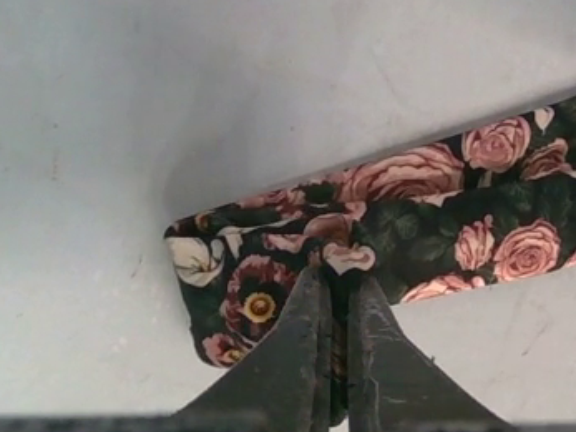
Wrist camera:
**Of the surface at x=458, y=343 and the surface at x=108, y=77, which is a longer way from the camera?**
surface at x=458, y=343

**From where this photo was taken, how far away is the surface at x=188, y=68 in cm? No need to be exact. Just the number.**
17

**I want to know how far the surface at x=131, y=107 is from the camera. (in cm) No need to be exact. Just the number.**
17

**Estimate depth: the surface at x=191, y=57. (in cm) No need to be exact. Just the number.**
17

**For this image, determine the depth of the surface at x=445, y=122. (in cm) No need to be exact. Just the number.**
20

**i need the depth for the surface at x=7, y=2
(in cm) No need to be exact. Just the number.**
15

